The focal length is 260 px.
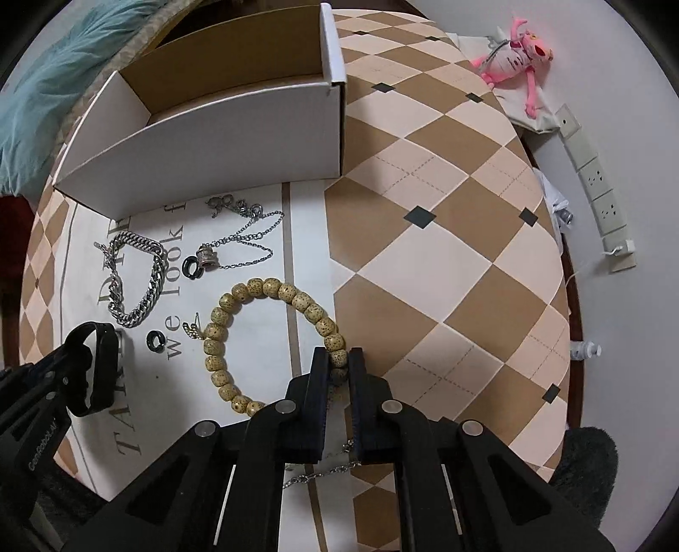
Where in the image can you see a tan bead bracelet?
[272,289]

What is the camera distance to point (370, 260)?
13.6 centimetres

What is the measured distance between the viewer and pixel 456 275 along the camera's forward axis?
0.440 ft

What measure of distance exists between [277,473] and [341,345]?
7.9 centimetres

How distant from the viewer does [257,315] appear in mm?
132

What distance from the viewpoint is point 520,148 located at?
0.491 ft

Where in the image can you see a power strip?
(594, 170)

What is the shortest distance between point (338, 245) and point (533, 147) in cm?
81.9

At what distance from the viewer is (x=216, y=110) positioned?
78 millimetres

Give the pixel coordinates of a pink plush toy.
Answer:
(514, 55)

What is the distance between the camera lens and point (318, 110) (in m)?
0.09

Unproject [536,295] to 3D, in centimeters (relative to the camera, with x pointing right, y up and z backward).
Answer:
(12.6, -0.4, -13.1)

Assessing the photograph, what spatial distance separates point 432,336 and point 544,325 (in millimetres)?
83

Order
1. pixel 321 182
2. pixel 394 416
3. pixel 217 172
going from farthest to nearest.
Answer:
pixel 321 182, pixel 217 172, pixel 394 416

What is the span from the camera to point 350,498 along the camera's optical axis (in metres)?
0.12

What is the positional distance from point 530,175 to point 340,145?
0.15m

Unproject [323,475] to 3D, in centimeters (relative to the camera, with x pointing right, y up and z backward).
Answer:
(-0.8, -10.3, -11.7)

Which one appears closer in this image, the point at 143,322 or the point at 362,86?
the point at 143,322

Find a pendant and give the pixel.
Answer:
(207,257)

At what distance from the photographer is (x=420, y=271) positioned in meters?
0.14

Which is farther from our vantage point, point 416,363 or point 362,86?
point 362,86
